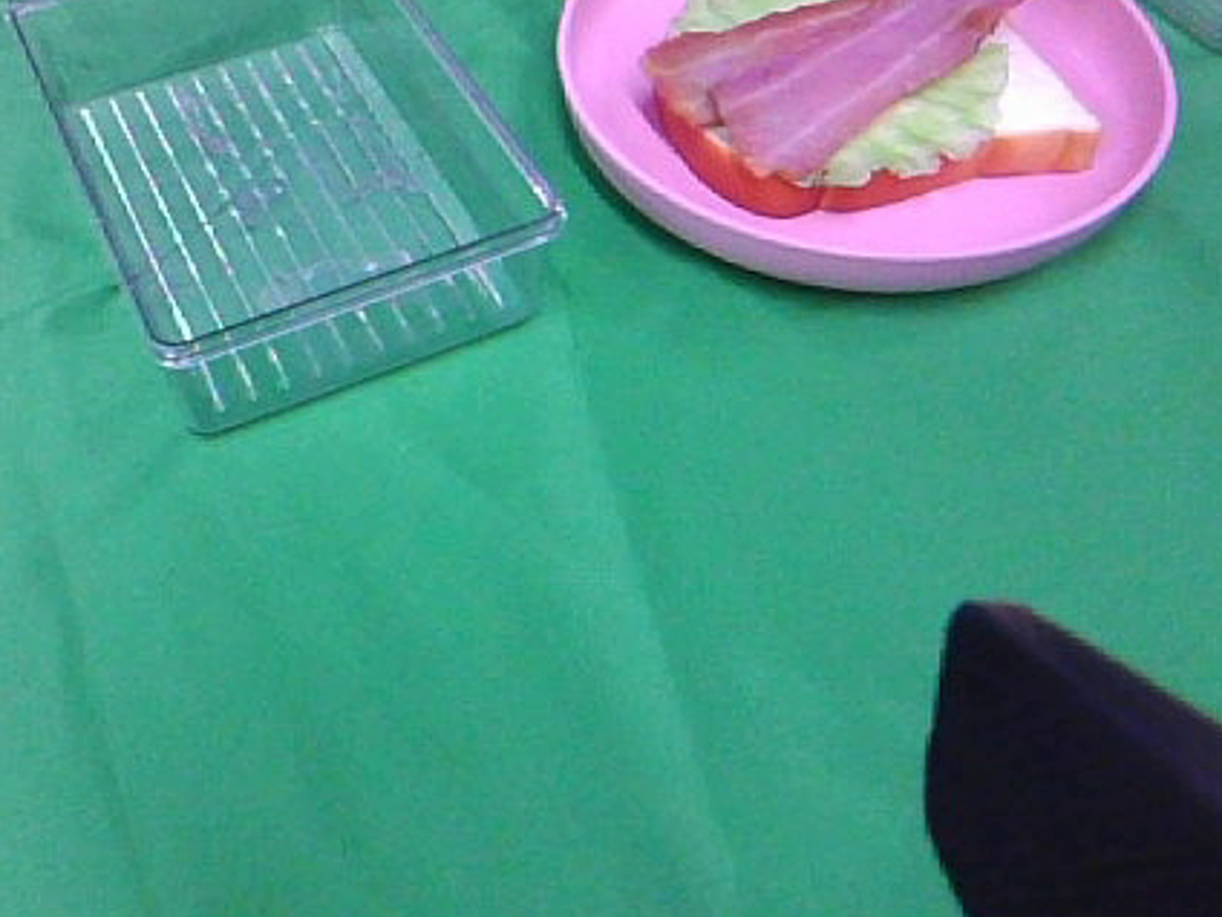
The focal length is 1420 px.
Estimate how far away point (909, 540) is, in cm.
41.0
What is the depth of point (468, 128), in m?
0.48
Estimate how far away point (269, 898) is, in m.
0.35
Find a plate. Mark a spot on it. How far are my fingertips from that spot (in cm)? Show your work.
Where the fingertips would meet: at (402, 712), depth ~ 12.1 cm
Plate: at (981, 229), depth ~ 47.9 cm
Ahead = object depth - fingertip depth = 47.9 - 12.1 = 35.8 cm
Right of the fingertips ~ 19.3 cm
Down from the fingertips ~ -6.8 cm
Distance = sqrt(ahead**2 + right**2 + down**2) = sqrt(35.8**2 + 19.3**2 + (-6.8)**2) = 41.2 cm
